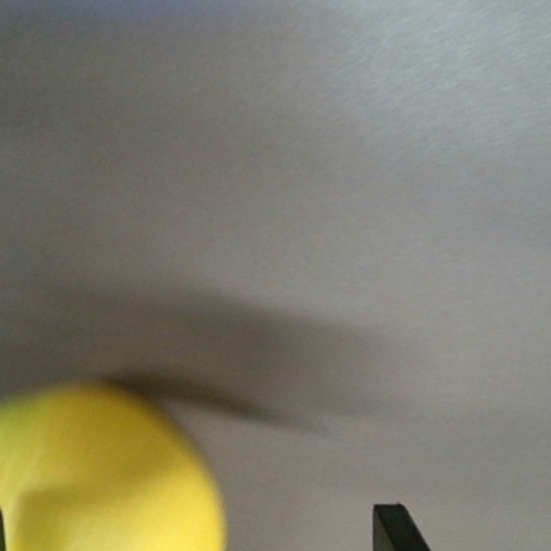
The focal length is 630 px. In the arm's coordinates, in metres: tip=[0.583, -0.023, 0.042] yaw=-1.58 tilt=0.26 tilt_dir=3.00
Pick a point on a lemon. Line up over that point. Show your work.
Lemon: pixel (107, 498)
Where the gripper would land: (194, 479)
Offset right in the image ≈ -0.021 m
Offset up in the image ≈ 0.005 m (as if seen from straight overhead; perspective puts the point's pixel below the landing spot)
Image right, in the arm's axes = (cos(yaw), sin(yaw)) = (cos(-1.58), sin(-1.58)) = (-0.009, -1.000)
Image up, in the arm's axes = (-sin(yaw), cos(yaw)) = (1.000, -0.009)
Move = offset right * image right + offset up * image up = -0.021 * (-0.009, -1.000) + 0.005 * (1.000, -0.009) = (0.005, 0.021) m
Target = tip + move = (0.583, -0.023) + (0.005, 0.021) = (0.588, -0.002) m
Distance to move = sqrt(0.005^2 + 0.021^2) = 0.022 m
Lined up before moving (within 0.02 m)? 0.022 >= 0.02, so no
